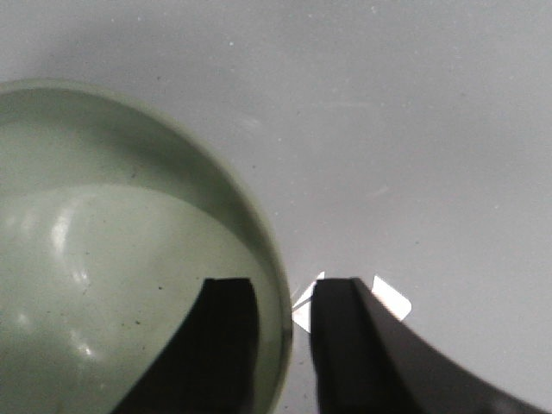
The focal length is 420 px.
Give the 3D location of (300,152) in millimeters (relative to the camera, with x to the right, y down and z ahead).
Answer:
(11, -17, 163)

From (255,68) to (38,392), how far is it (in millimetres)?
145

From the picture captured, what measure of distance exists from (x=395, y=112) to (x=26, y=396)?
17.2 cm

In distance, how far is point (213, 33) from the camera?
158mm

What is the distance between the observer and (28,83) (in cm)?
17.2

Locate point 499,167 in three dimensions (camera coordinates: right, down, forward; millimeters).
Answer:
(83, -11, 157)

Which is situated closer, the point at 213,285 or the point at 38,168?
the point at 213,285

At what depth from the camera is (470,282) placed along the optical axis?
16.5 cm

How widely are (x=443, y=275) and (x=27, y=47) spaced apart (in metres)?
0.186

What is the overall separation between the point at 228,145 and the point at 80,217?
2.55 inches

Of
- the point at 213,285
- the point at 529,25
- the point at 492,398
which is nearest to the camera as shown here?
the point at 492,398

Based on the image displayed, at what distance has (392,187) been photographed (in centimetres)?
16.3

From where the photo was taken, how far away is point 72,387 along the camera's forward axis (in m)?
0.164

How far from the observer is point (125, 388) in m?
0.168

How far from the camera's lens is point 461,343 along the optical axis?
0.169 meters

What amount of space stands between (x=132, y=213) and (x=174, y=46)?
0.217 feet

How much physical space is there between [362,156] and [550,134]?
66 millimetres

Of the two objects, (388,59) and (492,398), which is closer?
(492,398)

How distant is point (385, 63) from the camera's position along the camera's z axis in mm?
156

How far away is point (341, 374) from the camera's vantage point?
0.263 ft

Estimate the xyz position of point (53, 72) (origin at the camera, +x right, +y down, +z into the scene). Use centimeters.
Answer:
(-8.7, -4.9, 17.0)

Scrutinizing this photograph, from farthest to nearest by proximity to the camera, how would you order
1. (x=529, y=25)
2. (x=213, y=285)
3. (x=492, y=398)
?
(x=529, y=25)
(x=213, y=285)
(x=492, y=398)

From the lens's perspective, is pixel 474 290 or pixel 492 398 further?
pixel 474 290
